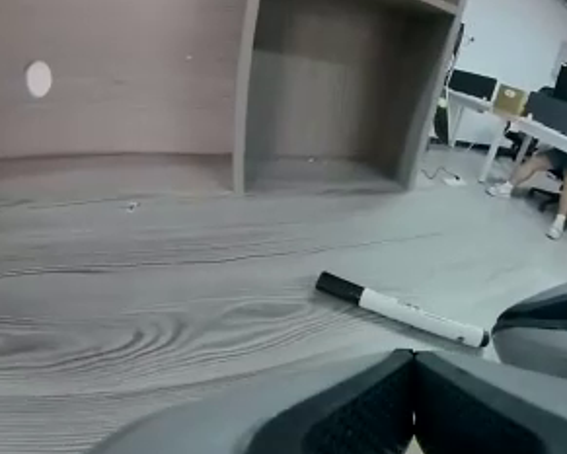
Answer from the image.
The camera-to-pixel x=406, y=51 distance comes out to 0.398 m.
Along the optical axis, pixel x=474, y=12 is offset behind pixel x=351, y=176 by 2.121 m.
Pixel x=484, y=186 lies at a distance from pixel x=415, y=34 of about 2.493 m.
